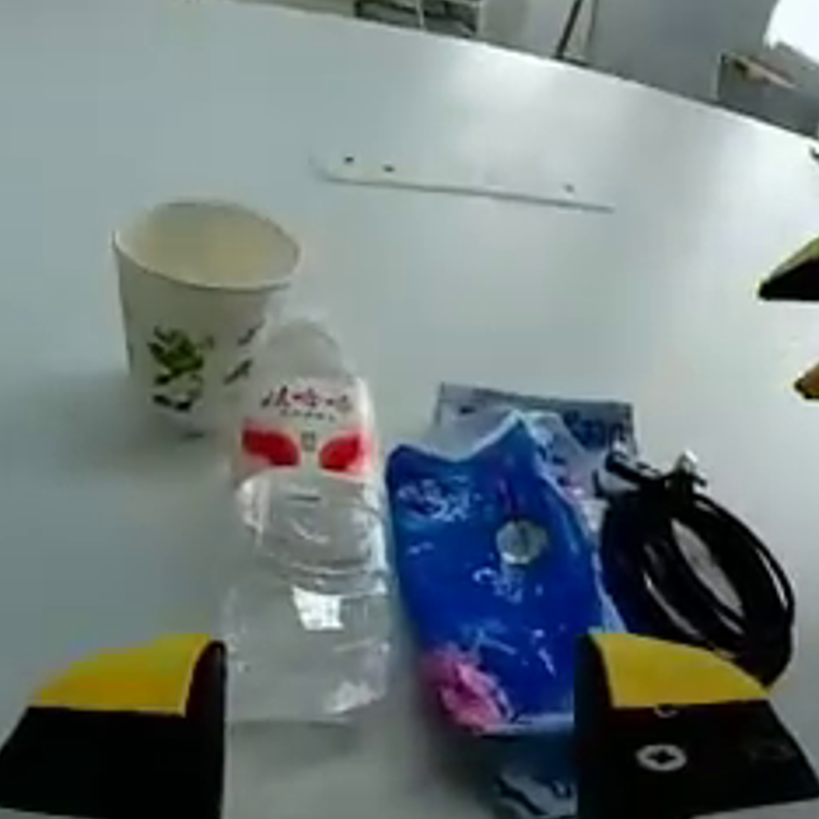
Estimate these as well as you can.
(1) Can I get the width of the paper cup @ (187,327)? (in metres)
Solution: About 0.057 metres
